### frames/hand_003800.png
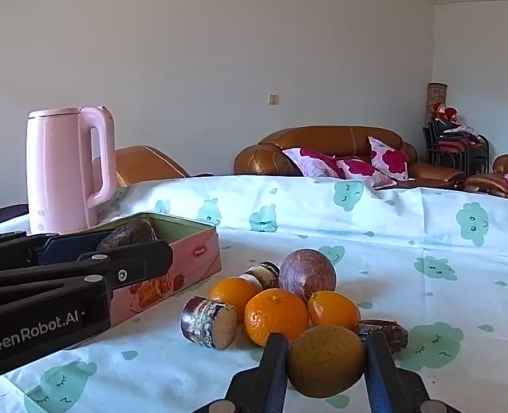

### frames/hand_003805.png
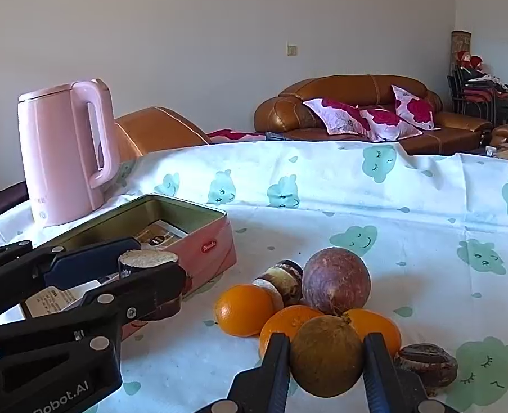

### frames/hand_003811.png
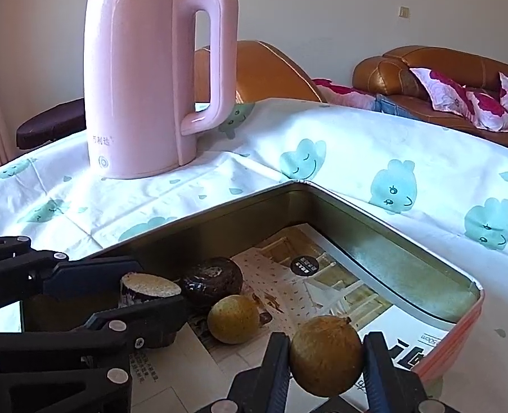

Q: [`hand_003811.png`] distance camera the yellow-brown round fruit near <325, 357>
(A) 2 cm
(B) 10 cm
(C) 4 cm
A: (B)
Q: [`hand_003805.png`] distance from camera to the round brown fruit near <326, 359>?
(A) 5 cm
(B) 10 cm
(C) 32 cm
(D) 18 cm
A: (B)
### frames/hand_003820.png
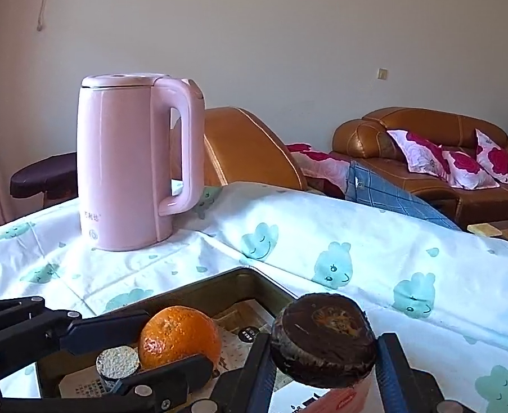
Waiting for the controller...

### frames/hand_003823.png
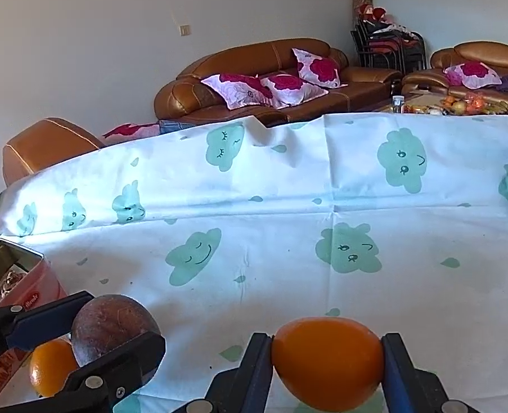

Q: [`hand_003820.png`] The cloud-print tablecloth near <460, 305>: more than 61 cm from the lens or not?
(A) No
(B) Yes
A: (A)
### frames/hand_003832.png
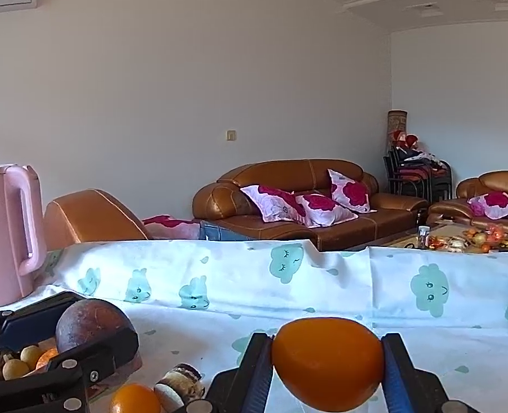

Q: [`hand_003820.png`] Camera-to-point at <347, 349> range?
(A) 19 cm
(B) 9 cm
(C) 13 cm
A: (B)
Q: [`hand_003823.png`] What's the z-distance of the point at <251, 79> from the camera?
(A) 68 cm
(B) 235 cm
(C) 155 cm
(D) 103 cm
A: (B)
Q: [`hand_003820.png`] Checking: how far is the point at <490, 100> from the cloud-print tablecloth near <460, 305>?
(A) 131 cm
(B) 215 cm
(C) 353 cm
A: (C)
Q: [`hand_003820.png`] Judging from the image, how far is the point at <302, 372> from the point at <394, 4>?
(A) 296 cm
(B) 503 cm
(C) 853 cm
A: (A)
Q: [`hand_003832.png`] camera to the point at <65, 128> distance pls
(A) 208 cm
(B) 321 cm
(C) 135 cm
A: (A)
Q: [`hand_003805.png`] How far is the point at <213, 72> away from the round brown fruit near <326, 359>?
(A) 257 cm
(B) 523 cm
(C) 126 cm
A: (A)
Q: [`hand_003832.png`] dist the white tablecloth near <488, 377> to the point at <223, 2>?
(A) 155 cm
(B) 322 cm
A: (B)
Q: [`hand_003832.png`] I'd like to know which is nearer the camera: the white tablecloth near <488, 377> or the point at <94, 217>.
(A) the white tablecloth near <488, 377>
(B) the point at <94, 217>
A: (A)
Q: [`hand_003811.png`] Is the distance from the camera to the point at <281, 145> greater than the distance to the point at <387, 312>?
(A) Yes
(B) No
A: (A)
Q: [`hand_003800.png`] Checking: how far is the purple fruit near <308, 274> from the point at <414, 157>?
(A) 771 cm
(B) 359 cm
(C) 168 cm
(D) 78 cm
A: (B)
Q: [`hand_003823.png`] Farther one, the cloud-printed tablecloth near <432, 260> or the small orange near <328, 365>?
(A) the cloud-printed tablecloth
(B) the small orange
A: (A)
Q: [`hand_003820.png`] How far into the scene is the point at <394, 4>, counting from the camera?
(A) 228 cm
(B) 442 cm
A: (A)
